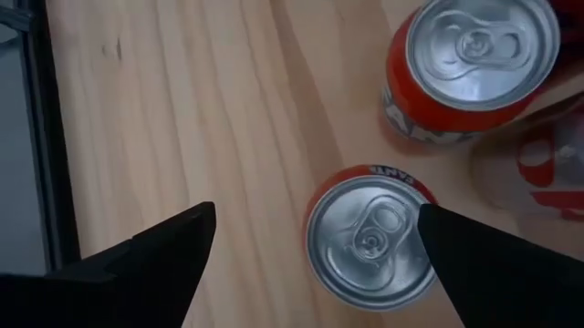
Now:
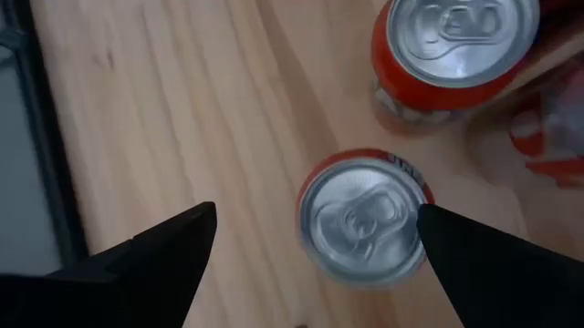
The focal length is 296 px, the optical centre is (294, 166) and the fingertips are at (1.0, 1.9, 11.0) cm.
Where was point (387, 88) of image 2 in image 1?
[399, 105]
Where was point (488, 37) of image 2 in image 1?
[507, 63]
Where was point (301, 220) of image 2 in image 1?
[308, 239]
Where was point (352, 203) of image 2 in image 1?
[361, 221]
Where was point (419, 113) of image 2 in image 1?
[429, 132]
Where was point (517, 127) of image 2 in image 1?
[527, 155]
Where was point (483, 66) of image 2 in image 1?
[498, 91]
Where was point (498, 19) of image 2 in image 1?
[519, 46]
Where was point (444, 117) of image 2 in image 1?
[453, 139]
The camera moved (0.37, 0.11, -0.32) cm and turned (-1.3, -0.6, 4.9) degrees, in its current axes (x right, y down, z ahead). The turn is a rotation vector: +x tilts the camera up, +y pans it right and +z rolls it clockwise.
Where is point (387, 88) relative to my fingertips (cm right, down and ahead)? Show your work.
In image 1: (399, 105)
Lens distortion: small
With the camera's turn undone = (399, 105) rotated by (1.3, 0.6, -4.9) degrees = (397, 89)
Disparity in x = 397 - 387 = 10 px
Pixels from centre = 397 - 294 = 103 px
Depth = (focal length * move right - pixels from centre * move ahead) / disparity = (296 * 0.37 - 103 * (-0.32)) / 10 = (109.52 - (-32.96)) / 10 = 142.48 / 10 = 14.2 cm
Right of the camera = (x - centre x) * depth / focal length = (387 - 294) * 14.2 / 296 = 4.5 cm
Down from the camera = (y - centre y) * depth / focal length = (88 - 166) * 14.2 / 296 = -3.7 cm
From the fingertips = (right, down, depth) - fingertips = (4.5, -3.7, 14.2) - (1.0, 1.9, 11.0) = (3.5, -5.6, 3.2) cm
Would the fingertips close on that exact spot? no
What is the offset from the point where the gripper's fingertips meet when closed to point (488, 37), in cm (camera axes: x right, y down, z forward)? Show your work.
In image 1: (507, 63)
Lens distortion: small
With the camera's turn undone = (507, 63) rotated by (1.3, 0.6, -4.9) degrees = (504, 36)
Disparity in x = 504 - 488 = 16 px
Pixels from centre = 504 - 294 = 210 px
Depth = (focal length * move right - pixels from centre * move ahead) / disparity = (296 * 0.37 - 210 * (-0.32)) / 16 = (109.52 - (-67.2)) / 16 = 176.72 / 16 = 11.0 cm
Right of the camera = (x - centre x) * depth / focal length = (488 - 294) * 11.0 / 296 = 7.2 cm
Down from the camera = (y - centre y) * depth / focal length = (37 - 166) * 11.0 / 296 = -4.8 cm
From the fingertips = (right, down, depth) - fingertips = (7.2, -4.8, 11.0) - (1.0, 1.9, 11.0) = (6.2, -6.7, 0.0) cm
Would the fingertips close on that exact spot? no
